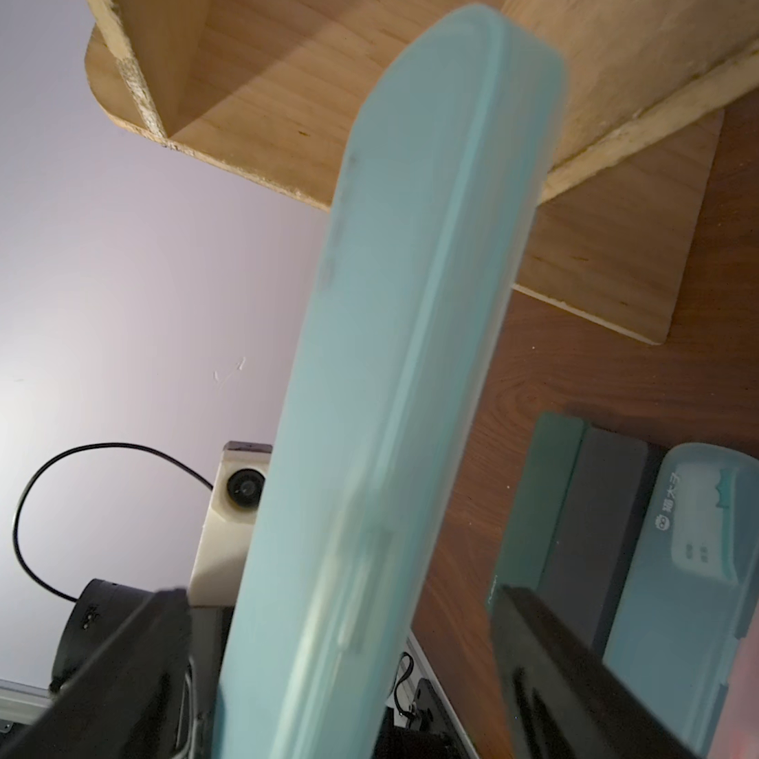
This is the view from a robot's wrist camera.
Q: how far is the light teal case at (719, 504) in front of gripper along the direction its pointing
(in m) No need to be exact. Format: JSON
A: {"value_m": 0.16}
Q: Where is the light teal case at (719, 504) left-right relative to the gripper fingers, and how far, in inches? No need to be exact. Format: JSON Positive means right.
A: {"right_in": 10}
